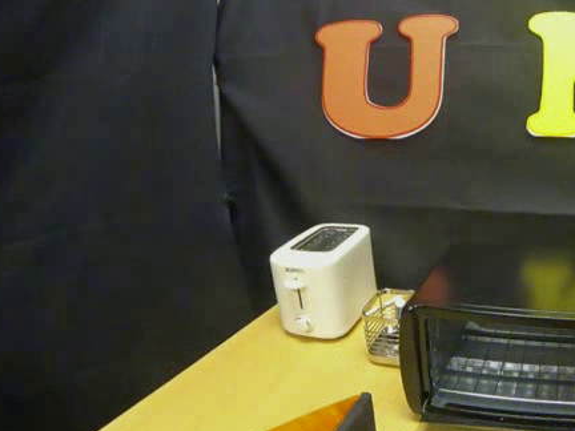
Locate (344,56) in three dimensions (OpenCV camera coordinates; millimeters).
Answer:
(88, -357, 800)

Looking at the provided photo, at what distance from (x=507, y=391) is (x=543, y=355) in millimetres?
85

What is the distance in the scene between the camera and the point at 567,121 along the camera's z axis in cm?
59.2

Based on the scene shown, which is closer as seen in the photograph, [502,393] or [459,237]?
[502,393]

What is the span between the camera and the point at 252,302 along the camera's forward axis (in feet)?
3.397

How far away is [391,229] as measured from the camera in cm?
79.6

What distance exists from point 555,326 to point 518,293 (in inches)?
2.52

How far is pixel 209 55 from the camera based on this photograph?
2.929 feet

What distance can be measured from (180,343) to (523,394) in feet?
2.414

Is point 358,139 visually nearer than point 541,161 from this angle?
No

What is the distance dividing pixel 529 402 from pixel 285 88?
30.84 inches

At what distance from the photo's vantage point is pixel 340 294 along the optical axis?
621mm

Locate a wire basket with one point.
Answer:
(381, 326)

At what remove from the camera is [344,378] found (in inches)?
21.03

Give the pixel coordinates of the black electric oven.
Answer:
[559, 333]

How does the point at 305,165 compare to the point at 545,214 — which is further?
the point at 305,165

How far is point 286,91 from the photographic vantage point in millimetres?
872

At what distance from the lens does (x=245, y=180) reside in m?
0.958

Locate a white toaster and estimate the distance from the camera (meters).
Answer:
(324, 280), 0.605 meters

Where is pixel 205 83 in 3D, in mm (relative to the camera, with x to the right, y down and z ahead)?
(-206, -316, 898)
